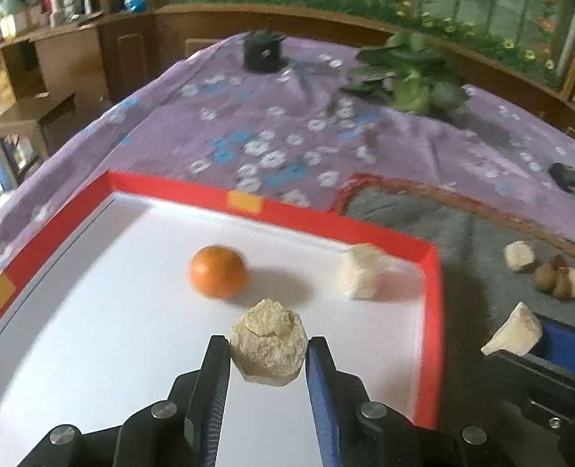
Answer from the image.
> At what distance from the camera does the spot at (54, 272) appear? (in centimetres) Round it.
It's roughly 19 cm from the lens.
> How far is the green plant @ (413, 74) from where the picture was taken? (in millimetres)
That's 389 mm.
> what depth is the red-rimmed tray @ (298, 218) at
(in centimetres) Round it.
Depth: 23 cm.
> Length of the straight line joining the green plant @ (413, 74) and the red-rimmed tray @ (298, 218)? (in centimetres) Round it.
roughly 30 cm
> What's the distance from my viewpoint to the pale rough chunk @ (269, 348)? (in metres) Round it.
Close to 0.11 m.
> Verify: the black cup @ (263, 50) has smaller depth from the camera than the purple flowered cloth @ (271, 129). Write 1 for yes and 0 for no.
0
